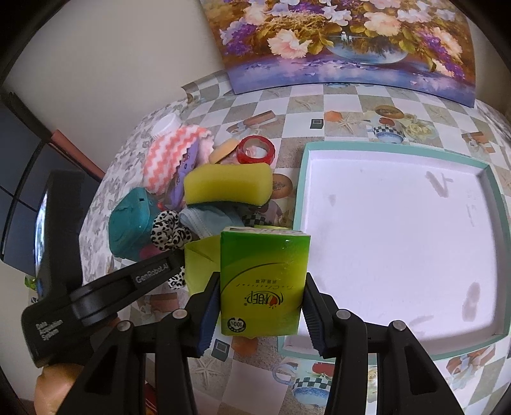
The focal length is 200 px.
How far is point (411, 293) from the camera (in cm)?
14.5
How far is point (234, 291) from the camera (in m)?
0.10
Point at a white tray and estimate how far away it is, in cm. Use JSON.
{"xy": [407, 228], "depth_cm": 17.1}
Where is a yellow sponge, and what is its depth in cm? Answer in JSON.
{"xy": [243, 183], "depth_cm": 19.7}
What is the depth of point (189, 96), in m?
0.47
